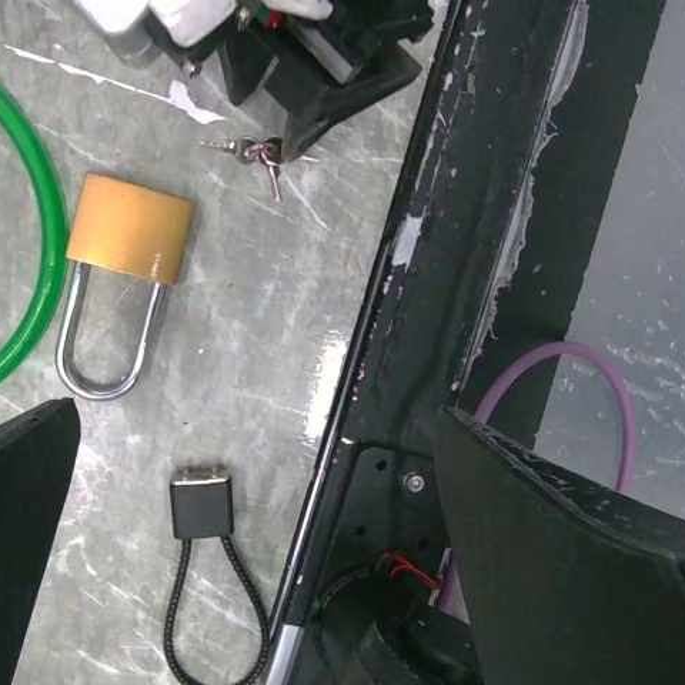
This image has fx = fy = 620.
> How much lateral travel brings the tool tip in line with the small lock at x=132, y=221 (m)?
0.07 m to the left.
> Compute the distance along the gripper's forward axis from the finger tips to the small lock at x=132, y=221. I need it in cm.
16 cm.
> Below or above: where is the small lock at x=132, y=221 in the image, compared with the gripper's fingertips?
Above.
